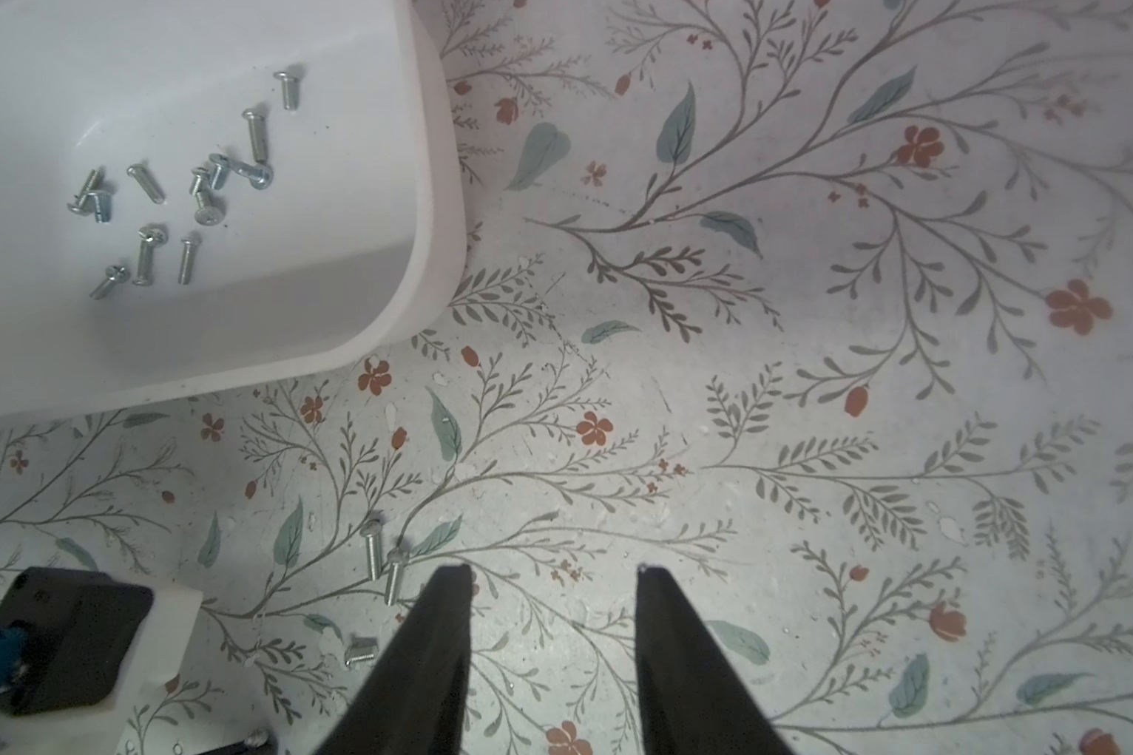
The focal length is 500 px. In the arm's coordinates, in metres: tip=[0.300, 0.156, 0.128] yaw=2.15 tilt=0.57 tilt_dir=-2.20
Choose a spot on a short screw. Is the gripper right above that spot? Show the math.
Short screw: pixel (253, 115)
Going straight down, the gripper lands at: (615, 463)
Gap right in the picture ≈ -0.174 m
Gap up in the picture ≈ 0.151 m
Picture right, in the arm's axes = (cos(yaw), sin(yaw)) = (cos(2.15), sin(2.15)) = (-0.547, 0.837)
Picture up, in the arm's axes = (-sin(yaw), cos(yaw)) = (-0.837, -0.547)
Move = gap right · picture right + gap up · picture up = -0.174 · (-0.547, 0.837) + 0.151 · (-0.837, -0.547) = (-0.031, -0.228) m
New position = tip + move = (0.300, 0.156) + (-0.031, -0.228) = (0.269, -0.072) m
Distance to move = √((-0.031)² + (-0.228)²) = 0.230 m
Lined up (within 0.02 m)? 0.230 ≥ 0.02, so no
